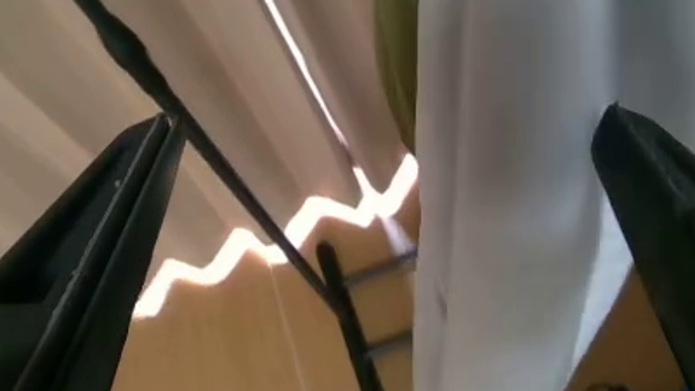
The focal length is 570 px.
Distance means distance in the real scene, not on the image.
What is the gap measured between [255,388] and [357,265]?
1.056 ft

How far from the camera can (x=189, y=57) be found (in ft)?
2.694

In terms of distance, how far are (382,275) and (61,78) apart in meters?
0.718

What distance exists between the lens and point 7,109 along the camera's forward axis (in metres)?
0.778

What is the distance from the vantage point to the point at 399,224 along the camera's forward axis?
4.071ft

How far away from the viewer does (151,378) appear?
4.006ft

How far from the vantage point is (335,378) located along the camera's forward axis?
3.726 ft

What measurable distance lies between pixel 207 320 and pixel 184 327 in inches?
2.11

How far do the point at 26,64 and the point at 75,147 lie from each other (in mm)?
177

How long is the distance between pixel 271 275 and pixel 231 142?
39.2cm

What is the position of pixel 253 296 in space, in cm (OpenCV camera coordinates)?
(-20.7, 22.0, 125.5)

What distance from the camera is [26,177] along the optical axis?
0.884 metres

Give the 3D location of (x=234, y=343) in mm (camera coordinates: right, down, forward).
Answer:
(-240, 311, 1216)

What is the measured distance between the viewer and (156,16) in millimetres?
750

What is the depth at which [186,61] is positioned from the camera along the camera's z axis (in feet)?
2.704

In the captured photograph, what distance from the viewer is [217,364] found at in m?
1.203

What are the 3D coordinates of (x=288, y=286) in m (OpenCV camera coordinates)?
(-0.131, 0.196, 1.251)
